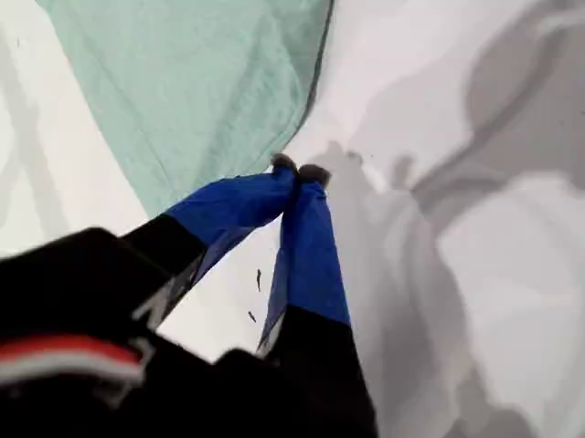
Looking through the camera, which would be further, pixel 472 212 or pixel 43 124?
pixel 43 124

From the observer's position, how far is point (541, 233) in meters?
0.165

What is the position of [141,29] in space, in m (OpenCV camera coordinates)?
(-0.090, -0.115, 0.273)

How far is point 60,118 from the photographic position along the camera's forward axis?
34.4 cm

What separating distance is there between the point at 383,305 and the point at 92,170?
0.762ft

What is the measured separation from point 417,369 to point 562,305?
63 mm

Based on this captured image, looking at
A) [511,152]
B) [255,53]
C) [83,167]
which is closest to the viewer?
[511,152]

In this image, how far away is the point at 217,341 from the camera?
10.27 inches

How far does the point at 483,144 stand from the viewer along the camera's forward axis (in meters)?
0.175

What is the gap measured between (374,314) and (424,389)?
3.7 centimetres

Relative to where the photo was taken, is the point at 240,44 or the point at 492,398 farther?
the point at 240,44

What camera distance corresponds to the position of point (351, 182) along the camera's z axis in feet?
0.679

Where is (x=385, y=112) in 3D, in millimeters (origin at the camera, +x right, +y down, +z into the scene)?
(42, -47, 196)

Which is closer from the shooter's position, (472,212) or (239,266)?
(472,212)

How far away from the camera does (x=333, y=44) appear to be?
0.210 m

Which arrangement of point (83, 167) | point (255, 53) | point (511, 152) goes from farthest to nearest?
point (83, 167) → point (255, 53) → point (511, 152)

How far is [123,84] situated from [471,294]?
23.9 cm

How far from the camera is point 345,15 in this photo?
20.6 cm

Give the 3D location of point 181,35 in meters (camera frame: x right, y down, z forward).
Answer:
(-0.060, -0.103, 0.252)

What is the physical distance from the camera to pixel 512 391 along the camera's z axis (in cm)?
17.3

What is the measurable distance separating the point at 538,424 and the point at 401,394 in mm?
53

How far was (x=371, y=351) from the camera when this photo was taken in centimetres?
20.5

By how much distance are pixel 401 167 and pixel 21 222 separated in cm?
34.0
